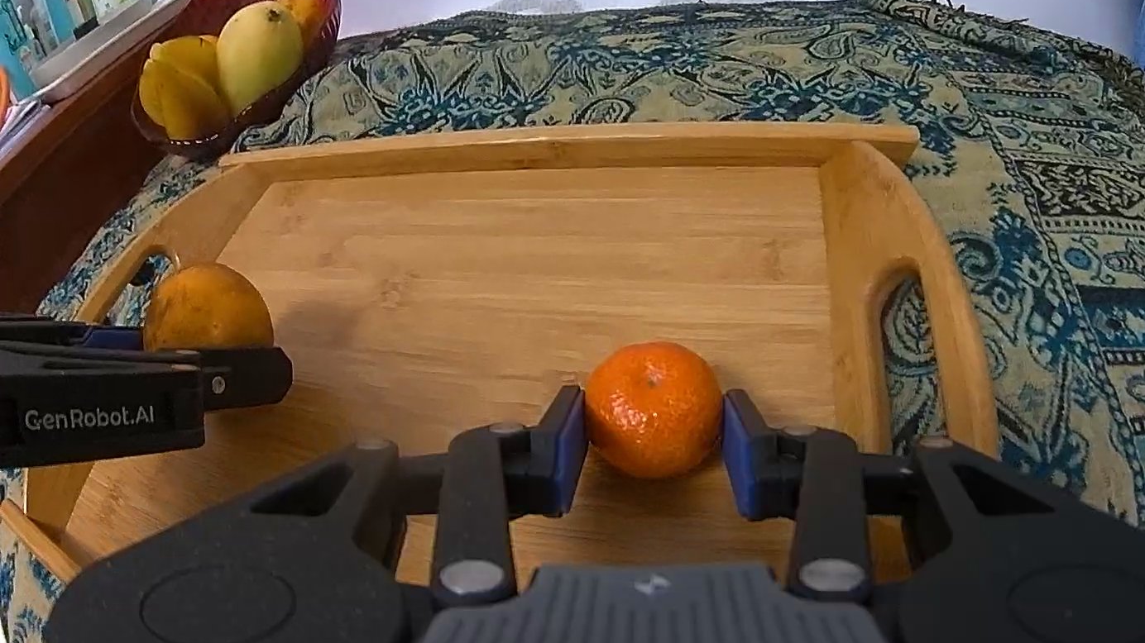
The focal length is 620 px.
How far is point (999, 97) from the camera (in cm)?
32.0
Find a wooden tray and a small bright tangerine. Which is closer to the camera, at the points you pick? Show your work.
Wooden tray: pixel (438, 282), depth ≈ 23.1 cm
Small bright tangerine: pixel (650, 397), depth ≈ 15.1 cm
Depths: 15.1 < 23.1
Closer: small bright tangerine
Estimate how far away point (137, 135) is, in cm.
42.7
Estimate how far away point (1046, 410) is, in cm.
16.6
